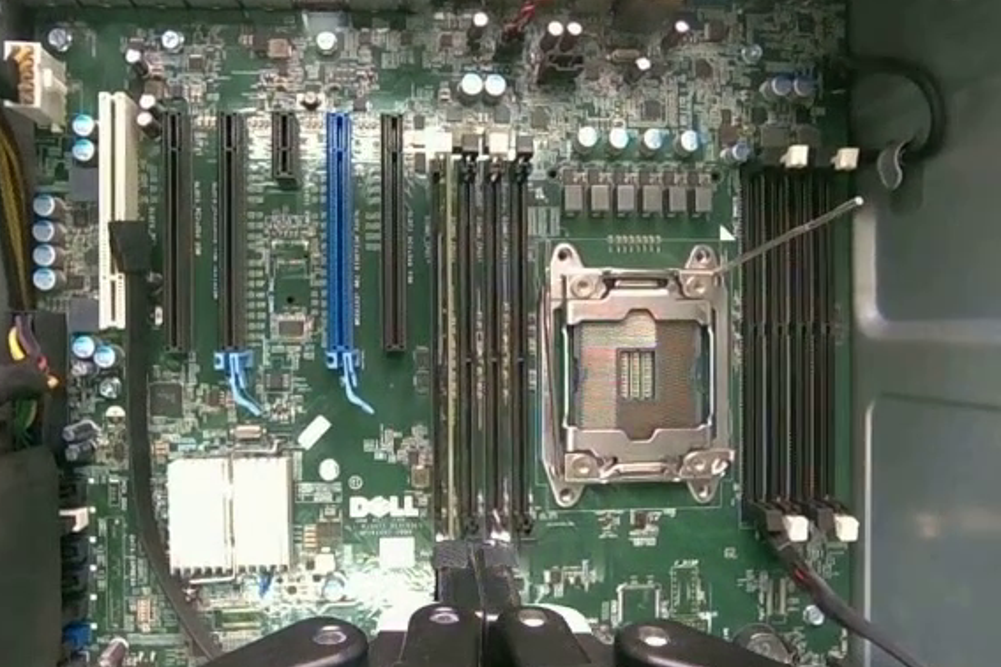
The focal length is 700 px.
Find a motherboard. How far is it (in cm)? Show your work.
Position in the image: (449, 316)
Endpoints: (69, 359), (846, 337)
Size in pixels = √((846 - 69)² + (359 - 337)²) = 777 px
Physical size ≈ 30.4 cm
Distance = focal length × physical size / size in pixels = 700 × 30.4 / 777 = 27.4 cm
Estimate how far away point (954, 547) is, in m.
0.235
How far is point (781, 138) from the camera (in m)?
0.273
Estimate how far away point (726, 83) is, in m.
0.279
